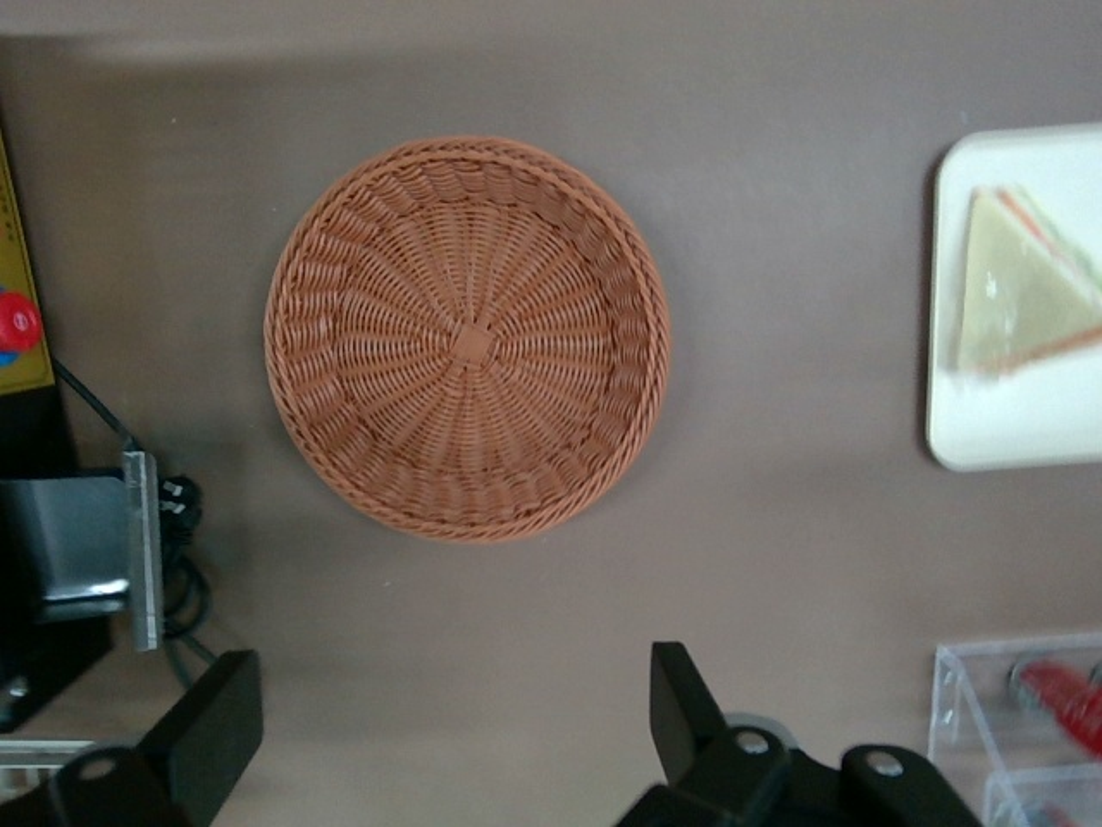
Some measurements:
Prompt: Check whether the width of the round basket is under 500 millimeters.
Response: Yes.

Prompt: How far from the camera would you say the round basket is in millimetres?
Response: 522 millimeters.

